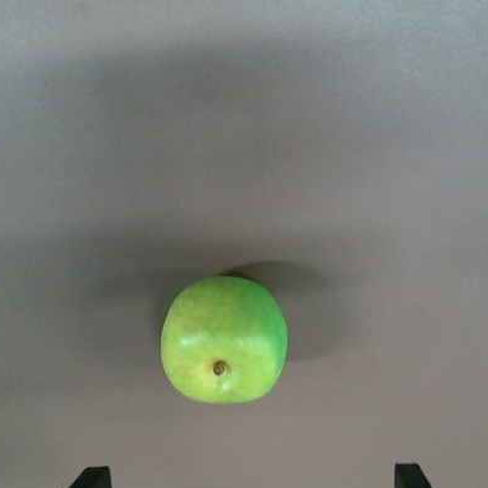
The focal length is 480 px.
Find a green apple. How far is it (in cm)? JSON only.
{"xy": [226, 328], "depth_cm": 28.2}
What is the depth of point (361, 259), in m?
0.320
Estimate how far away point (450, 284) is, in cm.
32.5
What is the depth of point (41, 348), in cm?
36.9
